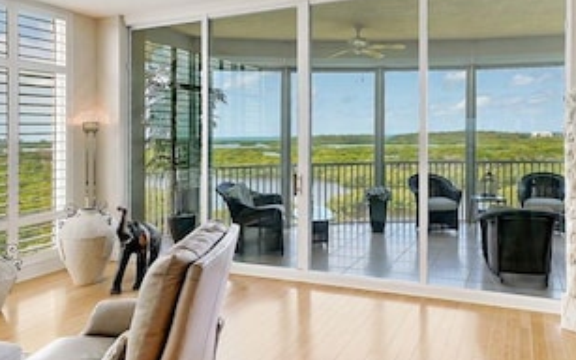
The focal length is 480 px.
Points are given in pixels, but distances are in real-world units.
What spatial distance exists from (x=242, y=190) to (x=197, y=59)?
159 cm

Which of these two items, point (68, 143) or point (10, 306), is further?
point (68, 143)

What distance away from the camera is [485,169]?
4.08 meters

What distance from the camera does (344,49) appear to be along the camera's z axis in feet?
15.8

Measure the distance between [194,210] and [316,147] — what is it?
171 centimetres

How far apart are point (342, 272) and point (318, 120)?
61.0 inches

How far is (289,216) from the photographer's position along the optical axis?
16.7 feet

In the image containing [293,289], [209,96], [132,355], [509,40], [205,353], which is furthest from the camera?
[209,96]

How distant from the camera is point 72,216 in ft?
17.4

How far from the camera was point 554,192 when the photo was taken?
3801 millimetres

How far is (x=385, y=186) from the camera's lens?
462 centimetres

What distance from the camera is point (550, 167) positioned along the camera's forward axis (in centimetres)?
378

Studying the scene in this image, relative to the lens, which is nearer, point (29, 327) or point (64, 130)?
point (29, 327)

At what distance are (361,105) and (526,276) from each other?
2184mm

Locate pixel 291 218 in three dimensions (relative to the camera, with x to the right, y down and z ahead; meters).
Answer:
(0.08, 0.40, 5.06)

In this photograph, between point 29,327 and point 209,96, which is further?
point 209,96

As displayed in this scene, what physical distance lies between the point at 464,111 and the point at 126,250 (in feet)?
11.3

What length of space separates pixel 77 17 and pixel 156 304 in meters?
5.22

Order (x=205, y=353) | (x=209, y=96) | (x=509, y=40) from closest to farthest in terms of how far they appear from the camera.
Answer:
(x=205, y=353) → (x=509, y=40) → (x=209, y=96)

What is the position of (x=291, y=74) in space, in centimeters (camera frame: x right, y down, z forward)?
(7, -110, 501)

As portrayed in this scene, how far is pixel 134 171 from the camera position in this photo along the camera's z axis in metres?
6.16

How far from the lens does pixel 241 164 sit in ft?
17.7

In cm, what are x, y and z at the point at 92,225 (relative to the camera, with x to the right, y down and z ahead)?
(-192, 46, 518)
